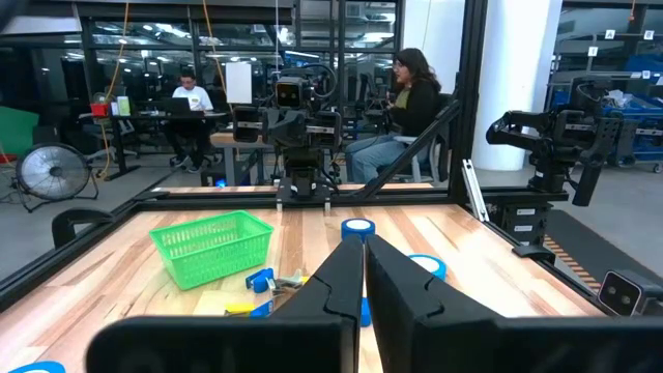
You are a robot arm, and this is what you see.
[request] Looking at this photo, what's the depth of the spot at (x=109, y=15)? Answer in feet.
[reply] Its depth is about 14.3 feet.
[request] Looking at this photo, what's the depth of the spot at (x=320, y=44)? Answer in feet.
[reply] Its depth is about 13.1 feet.
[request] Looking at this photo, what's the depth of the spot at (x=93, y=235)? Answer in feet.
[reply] Its depth is about 1.9 feet.
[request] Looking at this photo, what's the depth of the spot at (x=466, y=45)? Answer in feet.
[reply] Its depth is about 2.3 feet.
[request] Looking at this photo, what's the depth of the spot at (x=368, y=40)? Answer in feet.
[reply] Its depth is about 14.9 feet.
